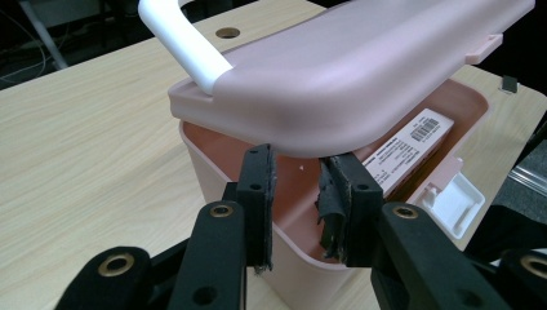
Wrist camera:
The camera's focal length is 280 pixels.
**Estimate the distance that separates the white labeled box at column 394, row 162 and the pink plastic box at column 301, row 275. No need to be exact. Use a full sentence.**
The direct distance between the white labeled box at column 394, row 162 and the pink plastic box at column 301, row 275 works out to 0.12 meters.

